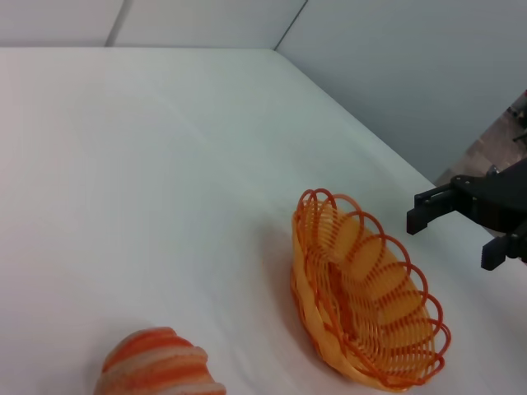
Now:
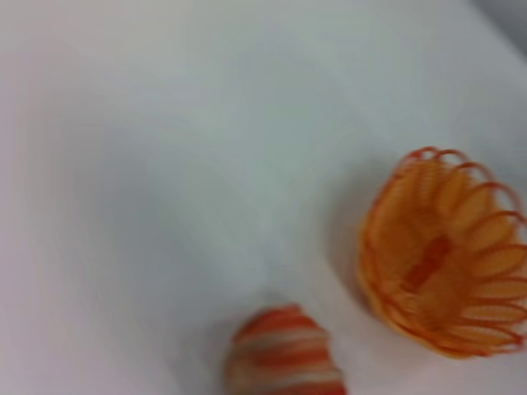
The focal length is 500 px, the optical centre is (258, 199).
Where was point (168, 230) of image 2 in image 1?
[28, 282]
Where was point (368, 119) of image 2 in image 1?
[229, 175]
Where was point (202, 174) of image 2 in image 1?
[63, 227]
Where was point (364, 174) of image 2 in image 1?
[232, 220]
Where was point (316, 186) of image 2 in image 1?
[186, 232]
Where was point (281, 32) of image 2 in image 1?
[135, 106]
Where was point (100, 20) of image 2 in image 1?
out of view
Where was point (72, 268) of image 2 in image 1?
out of view
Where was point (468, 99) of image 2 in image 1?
[316, 158]
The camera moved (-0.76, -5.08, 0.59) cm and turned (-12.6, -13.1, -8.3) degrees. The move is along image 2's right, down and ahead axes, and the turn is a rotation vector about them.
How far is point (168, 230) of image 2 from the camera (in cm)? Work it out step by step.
Same point in image 1: (28, 282)
Lens distortion: small
Without the rotation = (28, 282) rotated by (12.6, 13.1, 8.3) degrees = (155, 146)
Disparity in y = 146 − 230 = -84 px
Pixels from centre = 146 − 199 = -53 px
Depth = (focal length × move down − pixels from centre × move ahead) / disparity = (500 × (-5.08) − (-53) × 0.59) / (-84) = (-2540 − (-31.27)) / (-84) = -2508.73 / (-84) = 29.9 cm
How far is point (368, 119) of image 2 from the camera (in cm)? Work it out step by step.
Same point in image 1: (229, 175)
Lens distortion: small
Without the rotation = (229, 175) rotated by (12.6, 13.1, 8.3) degrees = (358, 65)
Disparity in y = 65 − 119 = -54 px
Pixels from centre = 65 − 199 = -134 px
Depth = (focal length × move down − pixels from centre × move ahead) / disparity = (500 × (-5.08) − (-134) × 0.59) / (-54) = (-2540 − (-79.06)) / (-54) = -2460.94 / (-54) = 45.6 cm
